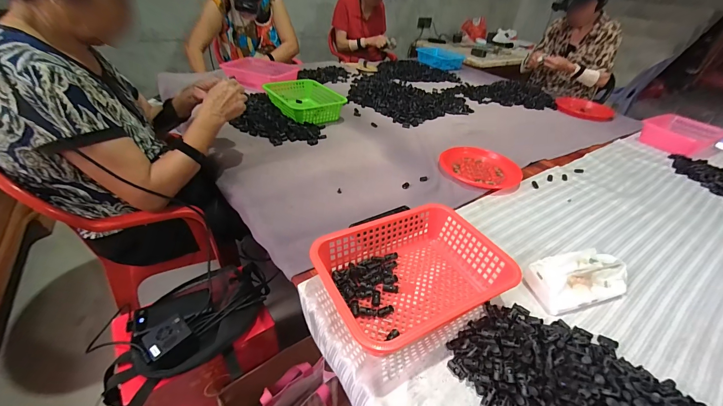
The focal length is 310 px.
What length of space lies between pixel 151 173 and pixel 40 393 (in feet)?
2.425

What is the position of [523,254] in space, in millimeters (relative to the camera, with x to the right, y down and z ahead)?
(335, 107, 642)

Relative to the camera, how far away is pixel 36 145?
53.3 centimetres

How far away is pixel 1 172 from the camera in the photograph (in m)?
0.569

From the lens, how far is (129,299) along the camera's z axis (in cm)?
78.5

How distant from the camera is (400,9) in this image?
7.922 feet

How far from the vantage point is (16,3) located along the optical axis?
1.803ft

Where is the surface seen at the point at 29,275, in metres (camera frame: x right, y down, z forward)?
(-1.095, 0.240, 1.021)

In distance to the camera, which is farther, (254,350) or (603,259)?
(254,350)

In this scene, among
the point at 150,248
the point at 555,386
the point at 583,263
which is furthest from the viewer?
the point at 150,248

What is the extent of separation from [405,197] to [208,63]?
1341 millimetres

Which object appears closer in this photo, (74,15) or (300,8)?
(74,15)

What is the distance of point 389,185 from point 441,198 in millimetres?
134

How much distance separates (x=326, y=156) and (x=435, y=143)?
36.8 centimetres

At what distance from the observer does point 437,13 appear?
2.505m

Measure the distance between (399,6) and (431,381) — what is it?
2.646 meters

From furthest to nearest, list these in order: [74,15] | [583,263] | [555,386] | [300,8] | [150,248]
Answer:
[300,8] > [150,248] > [74,15] > [583,263] > [555,386]

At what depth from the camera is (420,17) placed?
2.527 m

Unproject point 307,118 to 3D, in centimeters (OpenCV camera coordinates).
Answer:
(-17.9, -28.0, 102.6)

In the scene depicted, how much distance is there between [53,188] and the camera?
610mm

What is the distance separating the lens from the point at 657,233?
28.28 inches

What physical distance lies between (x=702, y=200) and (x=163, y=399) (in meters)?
1.409

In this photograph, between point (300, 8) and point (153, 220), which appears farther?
point (300, 8)
